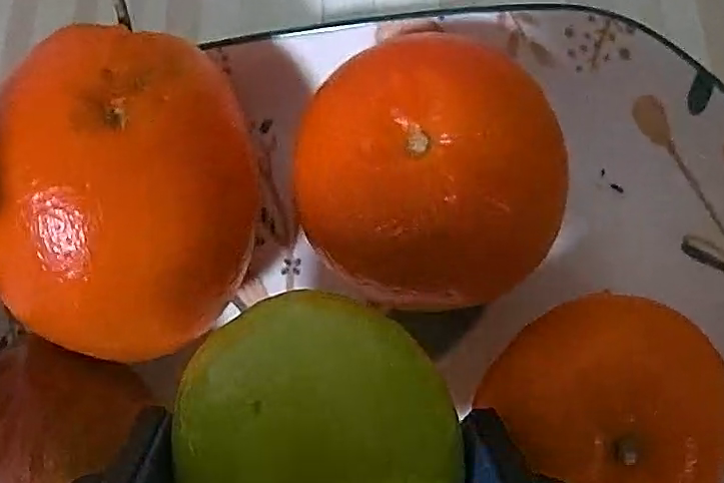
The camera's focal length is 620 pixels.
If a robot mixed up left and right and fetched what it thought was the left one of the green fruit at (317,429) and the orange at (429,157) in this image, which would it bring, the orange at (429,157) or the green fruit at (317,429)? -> The orange
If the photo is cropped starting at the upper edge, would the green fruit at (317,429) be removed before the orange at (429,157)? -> No
